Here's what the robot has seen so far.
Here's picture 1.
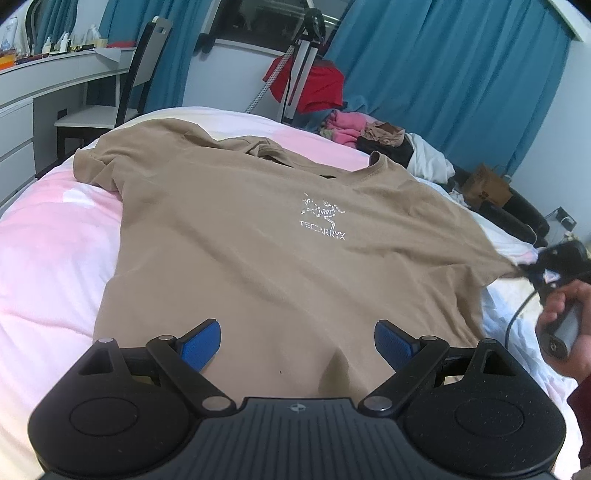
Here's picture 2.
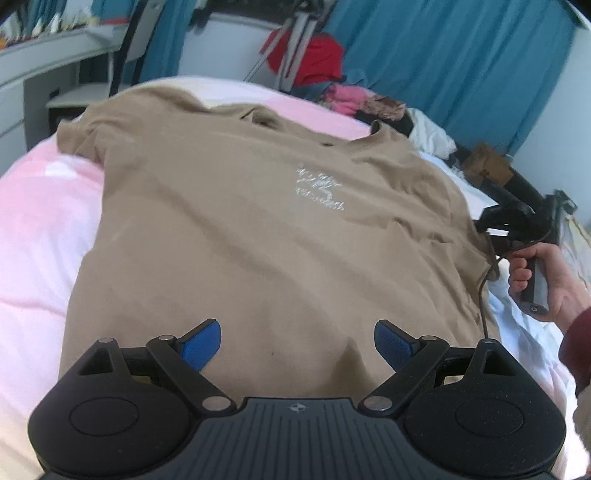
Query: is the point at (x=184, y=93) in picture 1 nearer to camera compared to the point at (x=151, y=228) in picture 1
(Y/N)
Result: N
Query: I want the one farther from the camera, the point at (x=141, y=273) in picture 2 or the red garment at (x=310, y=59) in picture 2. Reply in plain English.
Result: It would be the red garment at (x=310, y=59) in picture 2.
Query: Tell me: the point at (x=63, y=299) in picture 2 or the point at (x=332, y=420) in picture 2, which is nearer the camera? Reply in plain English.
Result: The point at (x=332, y=420) in picture 2.
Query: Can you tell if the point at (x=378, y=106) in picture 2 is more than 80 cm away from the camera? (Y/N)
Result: Y
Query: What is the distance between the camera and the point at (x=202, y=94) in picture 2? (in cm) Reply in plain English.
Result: That's 38.8 cm.
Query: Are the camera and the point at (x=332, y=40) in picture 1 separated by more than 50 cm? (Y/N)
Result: Y
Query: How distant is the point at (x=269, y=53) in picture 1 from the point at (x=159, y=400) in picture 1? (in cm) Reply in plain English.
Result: Somewhere around 177.8 cm.
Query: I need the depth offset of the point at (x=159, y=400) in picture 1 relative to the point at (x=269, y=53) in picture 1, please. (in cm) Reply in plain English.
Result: Just about -125.5 cm.
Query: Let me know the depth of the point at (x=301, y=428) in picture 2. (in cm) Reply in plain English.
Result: The depth is 5.3 cm.
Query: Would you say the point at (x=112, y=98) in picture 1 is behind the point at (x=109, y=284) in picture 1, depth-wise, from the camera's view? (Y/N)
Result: Y
